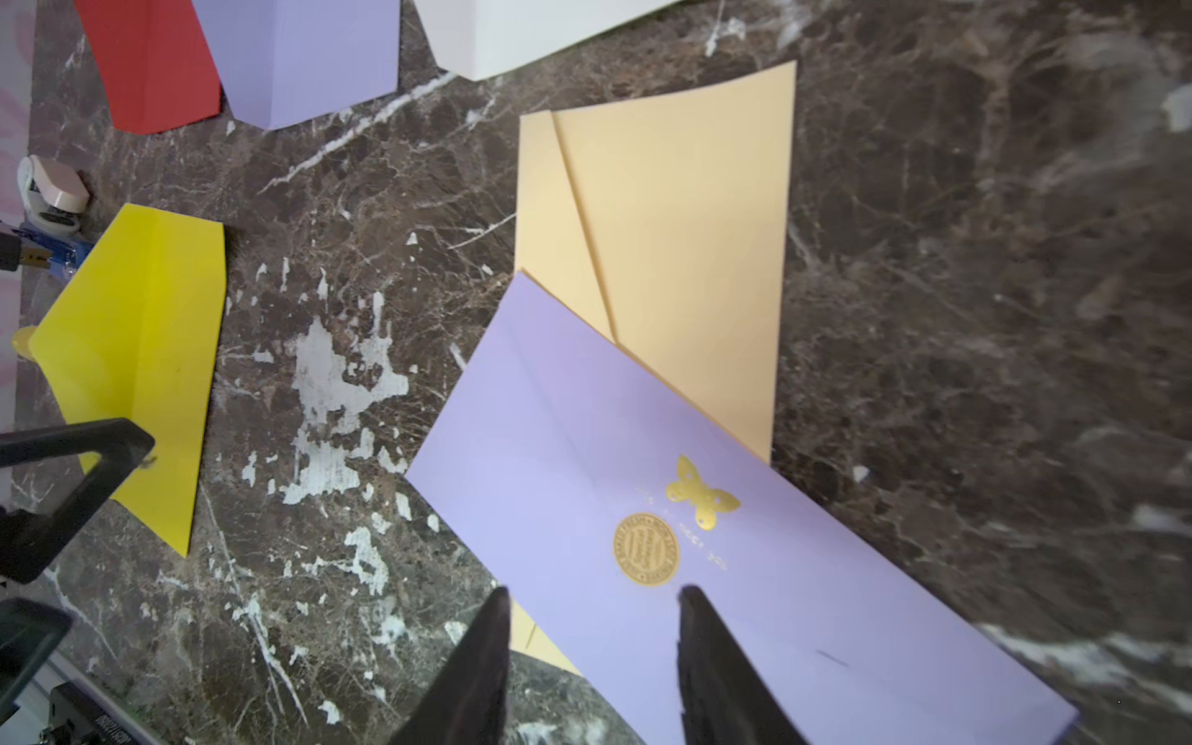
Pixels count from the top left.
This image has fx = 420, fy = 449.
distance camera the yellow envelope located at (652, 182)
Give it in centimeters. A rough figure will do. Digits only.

16

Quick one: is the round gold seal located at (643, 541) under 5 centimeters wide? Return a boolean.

True

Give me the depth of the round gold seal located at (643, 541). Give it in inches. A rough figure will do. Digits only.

6

